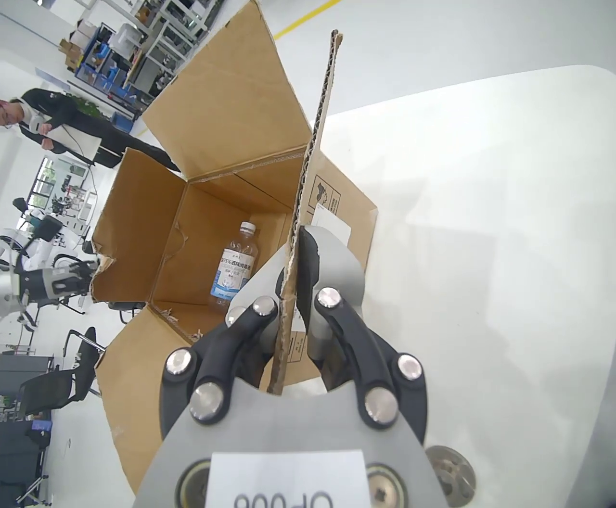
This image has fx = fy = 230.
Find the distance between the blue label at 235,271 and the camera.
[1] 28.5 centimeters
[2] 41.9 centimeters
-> [2]
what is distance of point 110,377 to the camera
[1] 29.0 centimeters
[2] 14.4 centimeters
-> [1]
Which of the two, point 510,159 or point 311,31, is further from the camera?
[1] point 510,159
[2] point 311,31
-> [2]
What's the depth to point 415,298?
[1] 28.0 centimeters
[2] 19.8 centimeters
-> [1]
